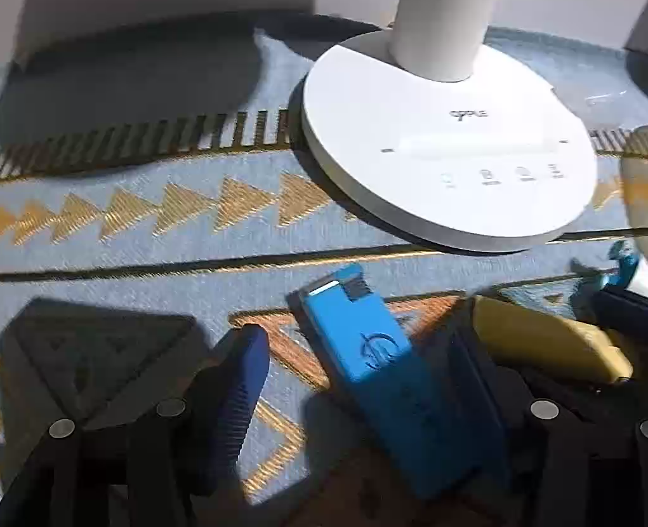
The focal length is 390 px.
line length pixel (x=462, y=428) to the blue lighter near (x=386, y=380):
28 mm
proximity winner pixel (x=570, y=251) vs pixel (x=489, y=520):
pixel (x=489, y=520)
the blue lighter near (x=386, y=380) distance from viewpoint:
114 mm
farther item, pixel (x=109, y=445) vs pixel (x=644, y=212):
pixel (x=644, y=212)
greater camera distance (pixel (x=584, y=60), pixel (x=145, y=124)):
pixel (x=584, y=60)
